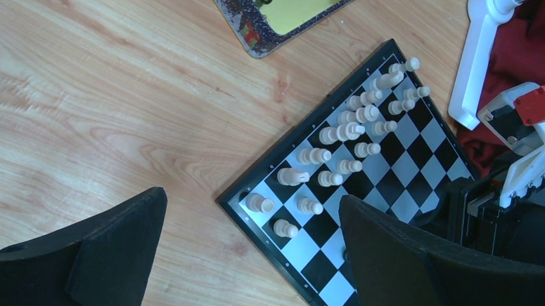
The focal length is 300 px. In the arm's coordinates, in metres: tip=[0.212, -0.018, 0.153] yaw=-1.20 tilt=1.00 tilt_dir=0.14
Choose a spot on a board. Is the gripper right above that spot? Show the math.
Board: pixel (421, 160)
Spot straight below the gripper: (198, 191)
Error right in the picture ≈ 0.263 m
Error up in the picture ≈ 0.040 m
Picture right, in the arm's axes = (cos(yaw), sin(yaw)) = (cos(-1.20), sin(-1.20)) = (0.362, -0.932)
Picture up, in the arm's axes = (-sin(yaw), cos(yaw)) = (0.932, 0.362)
Move = error right * picture right + error up * picture up = 0.263 * (0.362, -0.932) + 0.040 * (0.932, 0.362) = (0.132, -0.231) m
Goal = tip + move = (0.212, -0.018) + (0.132, -0.231) = (0.344, -0.249) m
Distance to move = sqrt(0.132^2 + (-0.231)^2) = 0.266 m
Lined up (within 0.02 m)? 0.266 >= 0.02, so no
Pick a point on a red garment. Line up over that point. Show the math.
Red garment: pixel (517, 62)
Spot straight below the gripper: (198, 191)
Error right in the picture ≈ 0.382 m
Error up in the picture ≈ 0.167 m
Picture right, in the arm's axes = (cos(yaw), sin(yaw)) = (cos(-1.20), sin(-1.20)) = (0.362, -0.932)
Picture up, in the arm's axes = (-sin(yaw), cos(yaw)) = (0.932, 0.362)
Move = error right * picture right + error up * picture up = 0.382 * (0.362, -0.932) + 0.167 * (0.932, 0.362) = (0.294, -0.296) m
Goal = tip + move = (0.212, -0.018) + (0.294, -0.296) = (0.506, -0.314) m
Distance to move = sqrt(0.294^2 + (-0.296)^2) = 0.417 m
Lined up before the move (within 0.02 m)? 0.417 >= 0.02, so no
